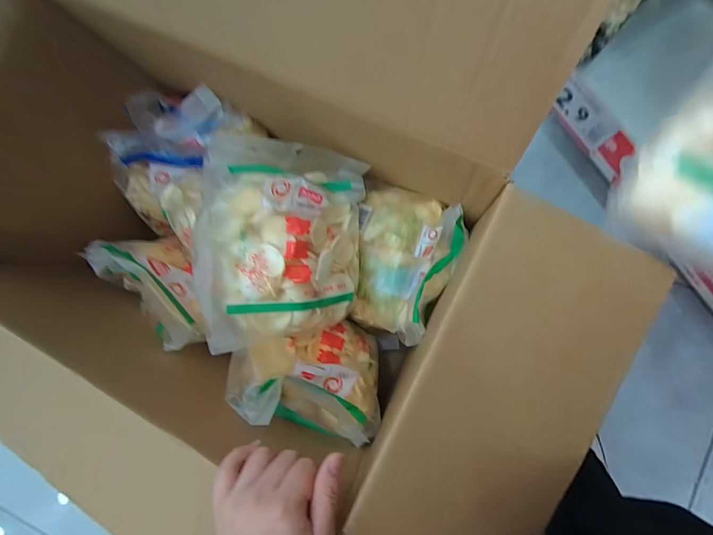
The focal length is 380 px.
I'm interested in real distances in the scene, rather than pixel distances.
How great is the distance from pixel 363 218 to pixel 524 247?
234mm

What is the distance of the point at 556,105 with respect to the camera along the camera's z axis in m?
0.54

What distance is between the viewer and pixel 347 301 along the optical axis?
461 millimetres

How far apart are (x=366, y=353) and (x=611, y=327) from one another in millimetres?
289

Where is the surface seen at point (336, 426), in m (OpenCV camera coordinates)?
(-0.024, 0.195, 0.464)

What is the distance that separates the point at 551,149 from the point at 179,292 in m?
0.59

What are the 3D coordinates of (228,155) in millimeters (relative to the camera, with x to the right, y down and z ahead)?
(-137, -120, 406)

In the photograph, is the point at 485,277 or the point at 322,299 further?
the point at 322,299

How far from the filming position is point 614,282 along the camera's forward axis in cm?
29.0

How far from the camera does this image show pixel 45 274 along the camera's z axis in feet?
2.17

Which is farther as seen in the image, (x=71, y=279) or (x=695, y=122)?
(x=71, y=279)

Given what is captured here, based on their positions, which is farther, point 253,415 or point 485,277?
point 253,415

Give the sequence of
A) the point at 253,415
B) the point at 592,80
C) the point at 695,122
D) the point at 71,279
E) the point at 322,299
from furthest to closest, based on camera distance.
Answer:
the point at 71,279, the point at 592,80, the point at 322,299, the point at 253,415, the point at 695,122

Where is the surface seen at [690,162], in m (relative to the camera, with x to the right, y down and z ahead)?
(0.226, -0.070, 0.255)

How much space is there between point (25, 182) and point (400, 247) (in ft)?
1.97

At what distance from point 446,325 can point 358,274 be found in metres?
0.21

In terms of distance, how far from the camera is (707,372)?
55.4cm

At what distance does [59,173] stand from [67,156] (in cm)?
4.3

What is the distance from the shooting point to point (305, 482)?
29.4 centimetres

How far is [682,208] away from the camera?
0.26 meters

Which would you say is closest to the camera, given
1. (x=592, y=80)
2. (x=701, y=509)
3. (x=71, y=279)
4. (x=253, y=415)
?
(x=253, y=415)

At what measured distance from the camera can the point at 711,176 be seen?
0.822 feet

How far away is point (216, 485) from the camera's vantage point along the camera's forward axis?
0.973 ft
